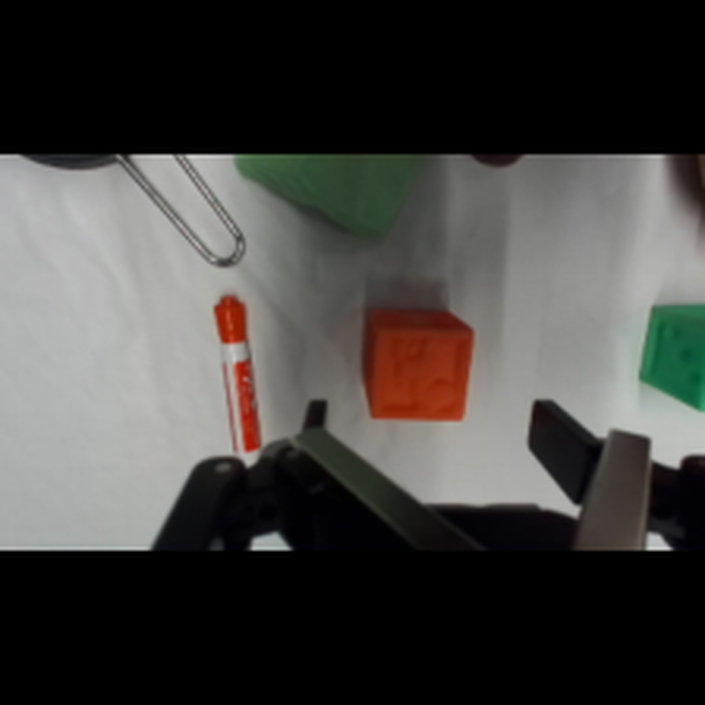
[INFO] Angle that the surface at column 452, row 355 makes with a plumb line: 85 deg
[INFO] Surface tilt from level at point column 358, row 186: 29 deg
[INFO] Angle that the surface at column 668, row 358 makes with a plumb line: 4 deg
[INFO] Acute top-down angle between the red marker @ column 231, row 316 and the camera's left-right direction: 89 deg
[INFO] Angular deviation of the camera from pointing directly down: 16 deg
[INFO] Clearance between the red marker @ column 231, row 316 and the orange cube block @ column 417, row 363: 75 mm
